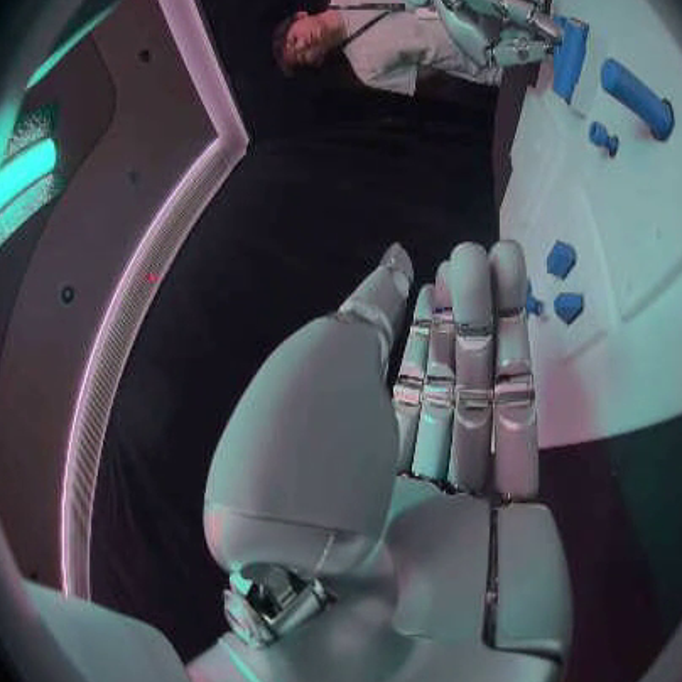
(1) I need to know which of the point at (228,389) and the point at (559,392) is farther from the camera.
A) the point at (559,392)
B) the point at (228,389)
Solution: B
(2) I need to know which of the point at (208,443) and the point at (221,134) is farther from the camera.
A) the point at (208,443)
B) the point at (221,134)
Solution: B
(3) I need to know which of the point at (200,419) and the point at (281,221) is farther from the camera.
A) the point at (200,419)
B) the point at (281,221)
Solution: B
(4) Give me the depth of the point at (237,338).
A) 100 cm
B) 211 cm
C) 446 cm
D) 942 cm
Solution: A
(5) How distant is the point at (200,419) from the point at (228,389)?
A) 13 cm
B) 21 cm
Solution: B
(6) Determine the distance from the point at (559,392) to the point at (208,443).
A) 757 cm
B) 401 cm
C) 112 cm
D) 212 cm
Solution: C
